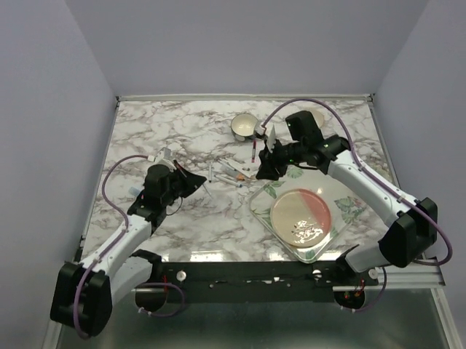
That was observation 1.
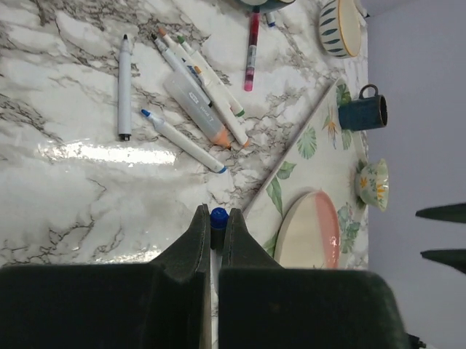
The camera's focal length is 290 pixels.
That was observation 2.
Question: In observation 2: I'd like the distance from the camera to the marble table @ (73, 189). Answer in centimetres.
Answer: 20.7 cm.

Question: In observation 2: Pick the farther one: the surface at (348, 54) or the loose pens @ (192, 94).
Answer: The surface at (348, 54) is farther.

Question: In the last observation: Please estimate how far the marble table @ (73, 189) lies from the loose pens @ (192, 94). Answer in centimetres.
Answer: Best guess: 13.6 cm.

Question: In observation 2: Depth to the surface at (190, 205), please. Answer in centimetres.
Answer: Close to 29.2 cm.

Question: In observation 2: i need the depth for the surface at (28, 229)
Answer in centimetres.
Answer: About 18.6 cm.

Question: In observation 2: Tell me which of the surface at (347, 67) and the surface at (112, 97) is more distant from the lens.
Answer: The surface at (347, 67) is further away.

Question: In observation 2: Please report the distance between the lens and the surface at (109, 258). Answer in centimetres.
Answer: I'd estimate 22.7 cm.

